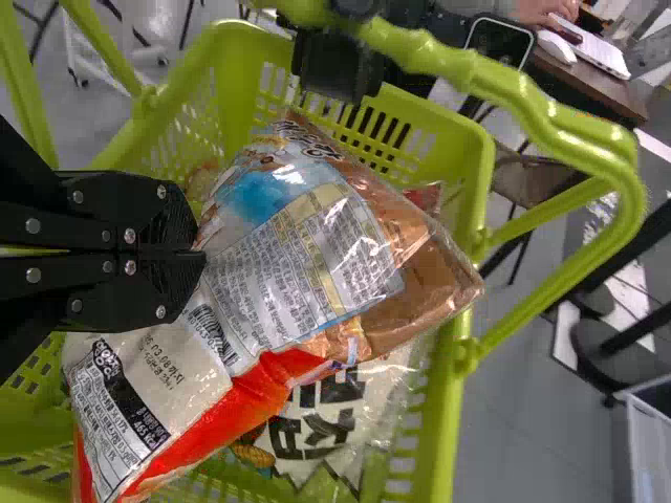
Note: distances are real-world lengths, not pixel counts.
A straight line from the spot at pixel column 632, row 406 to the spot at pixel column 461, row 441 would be 2.4 feet long.
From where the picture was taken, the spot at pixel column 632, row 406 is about 5.0 feet away.
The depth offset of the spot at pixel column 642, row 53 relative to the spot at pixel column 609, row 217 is -5.2 feet.
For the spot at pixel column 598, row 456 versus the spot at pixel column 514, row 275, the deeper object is the spot at pixel column 514, row 275.
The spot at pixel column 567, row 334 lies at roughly 5.8 feet from the camera.
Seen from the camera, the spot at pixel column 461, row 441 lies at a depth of 4.3 feet.
